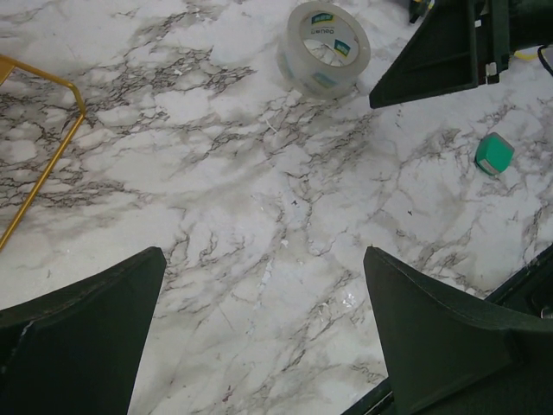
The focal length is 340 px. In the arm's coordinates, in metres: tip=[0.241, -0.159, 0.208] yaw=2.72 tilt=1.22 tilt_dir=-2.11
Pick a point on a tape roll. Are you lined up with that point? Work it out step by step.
Tape roll: at (320, 22)
Where the gripper would land, going straight down: (210, 294)
Error right in the picture ≈ 0.109 m
Error up in the picture ≈ 0.333 m
Picture right, in the arm's axes = (cos(yaw), sin(yaw)) = (cos(2.72), sin(2.72)) = (-0.912, 0.409)
Picture up, in the arm's axes = (-sin(yaw), cos(yaw)) = (-0.409, -0.912)
Move = error right × picture right + error up × picture up = 0.109 × (-0.912, 0.409) + 0.333 × (-0.409, -0.912) = (-0.236, -0.259) m
Target = tip + move = (0.241, -0.159) + (-0.236, -0.259) = (0.005, -0.418) m
Distance to move = √((-0.236)² + (-0.259)²) = 0.350 m
Lined up (within 0.02 m)? 0.350 ≥ 0.02, so no
